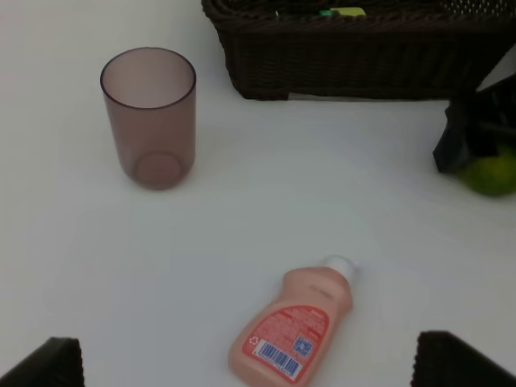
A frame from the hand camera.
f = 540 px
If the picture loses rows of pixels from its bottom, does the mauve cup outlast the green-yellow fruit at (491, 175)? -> yes
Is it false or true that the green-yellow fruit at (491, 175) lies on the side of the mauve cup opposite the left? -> true
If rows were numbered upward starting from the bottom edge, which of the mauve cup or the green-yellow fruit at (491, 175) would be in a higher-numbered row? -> the mauve cup
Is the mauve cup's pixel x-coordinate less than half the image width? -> yes
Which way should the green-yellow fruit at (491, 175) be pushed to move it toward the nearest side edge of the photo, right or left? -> right
